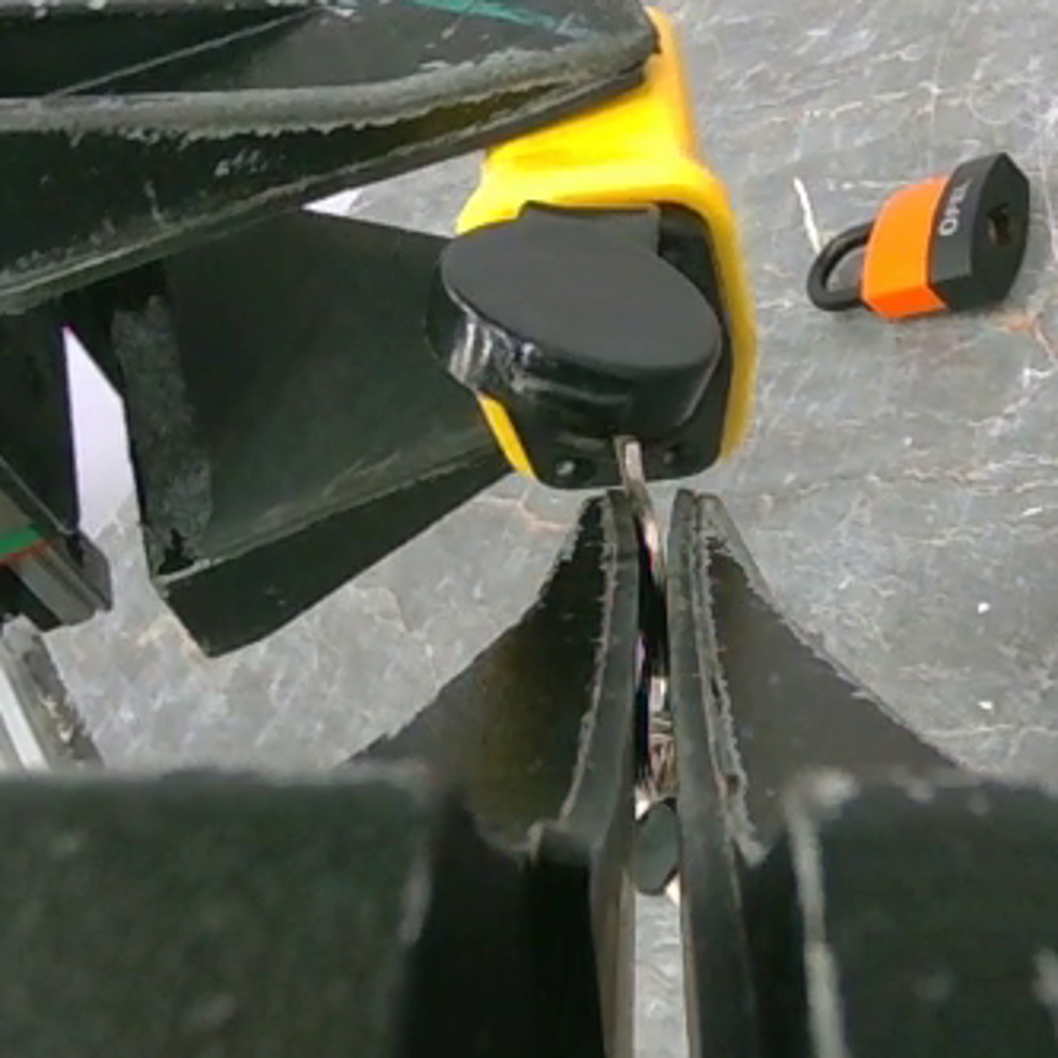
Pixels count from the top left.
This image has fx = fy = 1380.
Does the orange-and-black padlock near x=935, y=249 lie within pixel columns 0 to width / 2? No
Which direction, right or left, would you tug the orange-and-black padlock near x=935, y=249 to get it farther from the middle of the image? Right
